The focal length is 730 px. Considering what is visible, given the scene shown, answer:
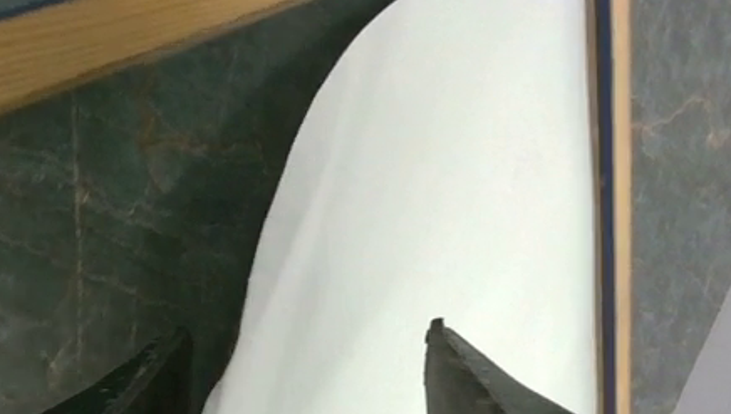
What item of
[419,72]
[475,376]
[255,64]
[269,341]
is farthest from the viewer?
[419,72]

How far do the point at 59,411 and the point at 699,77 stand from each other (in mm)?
430

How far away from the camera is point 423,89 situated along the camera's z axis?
26.5cm

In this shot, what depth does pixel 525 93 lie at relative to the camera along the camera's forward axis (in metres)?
0.313

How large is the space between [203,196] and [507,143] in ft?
0.490

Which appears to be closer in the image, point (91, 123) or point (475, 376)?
point (475, 376)

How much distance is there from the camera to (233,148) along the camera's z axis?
210 mm

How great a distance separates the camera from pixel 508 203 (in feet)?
1.046

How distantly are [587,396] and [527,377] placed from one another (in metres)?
0.067

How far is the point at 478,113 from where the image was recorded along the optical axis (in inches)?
11.46

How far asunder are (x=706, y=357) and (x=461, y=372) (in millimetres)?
528

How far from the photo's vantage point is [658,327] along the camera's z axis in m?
0.475

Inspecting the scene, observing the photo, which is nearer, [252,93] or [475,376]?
[475,376]

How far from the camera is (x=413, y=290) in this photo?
0.926 ft

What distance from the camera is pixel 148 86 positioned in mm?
187

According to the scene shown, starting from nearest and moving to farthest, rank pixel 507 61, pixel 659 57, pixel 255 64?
pixel 255 64 < pixel 507 61 < pixel 659 57

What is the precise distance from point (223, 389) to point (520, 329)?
172mm

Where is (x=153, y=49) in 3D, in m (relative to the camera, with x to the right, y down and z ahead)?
(-0.049, -0.036, 0.166)

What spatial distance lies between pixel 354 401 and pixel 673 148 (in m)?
0.267

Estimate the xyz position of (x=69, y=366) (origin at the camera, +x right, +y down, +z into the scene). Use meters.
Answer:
(-0.078, 0.042, 0.183)

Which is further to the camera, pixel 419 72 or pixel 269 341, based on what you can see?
pixel 419 72

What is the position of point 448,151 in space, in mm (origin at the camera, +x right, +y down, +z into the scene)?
(31, -21, 282)

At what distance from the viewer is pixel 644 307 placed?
45.1 centimetres
